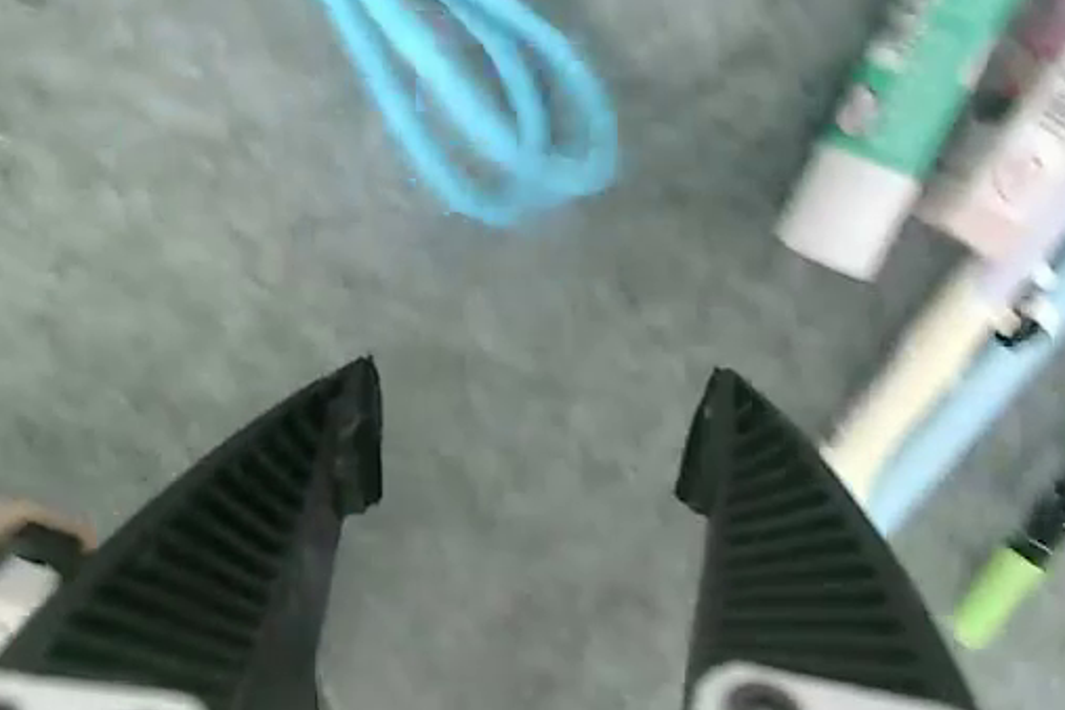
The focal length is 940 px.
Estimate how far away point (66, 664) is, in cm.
7.8
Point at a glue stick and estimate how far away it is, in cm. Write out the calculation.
Position in the image: (923, 57)
Opposite edges: (878, 32), (978, 82)
Size in the image = √((978 − 878)² + (82 − 32)²) = 112 px
Physical size ≈ 2.1 cm
Distance = focal length × physical size ÷ size in the image = 940 × 2.1 ÷ 112 = 17.6 cm
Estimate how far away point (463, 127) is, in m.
0.179
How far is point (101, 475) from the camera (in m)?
0.208
